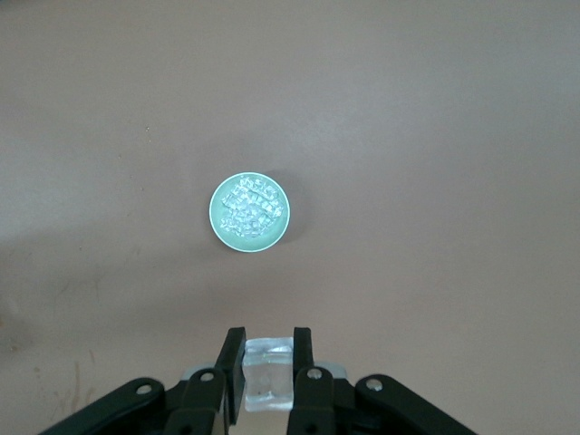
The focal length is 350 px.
The true width of the pale green bowl at <249, 212> is 13.5 centimetres.
The pale green bowl at <249, 212> has a depth from the camera of 61.0 centimetres.
